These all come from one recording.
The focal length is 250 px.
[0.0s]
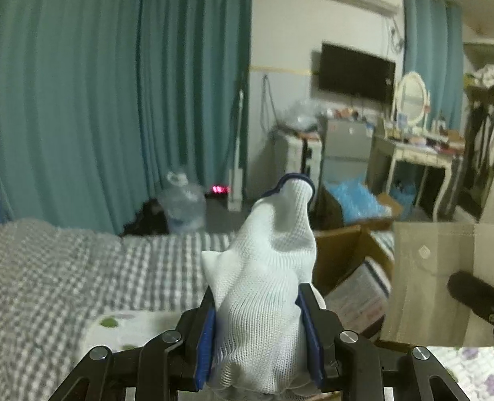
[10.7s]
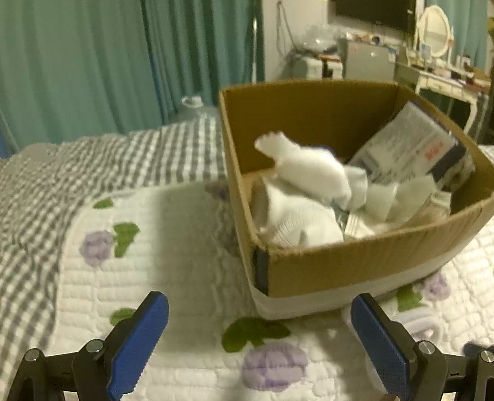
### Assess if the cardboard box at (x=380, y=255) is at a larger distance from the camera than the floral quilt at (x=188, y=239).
No.

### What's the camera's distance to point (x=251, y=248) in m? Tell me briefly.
That's 0.10 meters.

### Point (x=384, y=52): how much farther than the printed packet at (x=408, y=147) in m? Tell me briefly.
My estimate is 1.15 meters.

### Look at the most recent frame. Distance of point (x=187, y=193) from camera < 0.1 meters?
No.

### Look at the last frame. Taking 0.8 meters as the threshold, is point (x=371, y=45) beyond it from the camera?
Yes.

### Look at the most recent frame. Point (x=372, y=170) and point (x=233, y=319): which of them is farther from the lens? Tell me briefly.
Point (x=372, y=170), it's more distant.

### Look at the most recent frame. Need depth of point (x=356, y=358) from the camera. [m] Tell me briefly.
It's 0.15 meters away.

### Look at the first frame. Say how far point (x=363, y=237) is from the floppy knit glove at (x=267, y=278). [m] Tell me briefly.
approx 0.26 meters

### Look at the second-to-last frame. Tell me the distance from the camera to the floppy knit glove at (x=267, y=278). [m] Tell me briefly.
0.10 meters or so.

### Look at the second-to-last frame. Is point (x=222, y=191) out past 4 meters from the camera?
No.

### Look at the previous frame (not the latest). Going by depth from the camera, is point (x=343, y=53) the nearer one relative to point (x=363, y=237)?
No.

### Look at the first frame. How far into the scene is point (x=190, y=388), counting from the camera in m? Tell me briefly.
The camera is 0.06 meters from point (x=190, y=388).

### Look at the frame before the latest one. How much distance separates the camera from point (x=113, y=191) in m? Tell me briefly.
Looks like 1.50 meters.

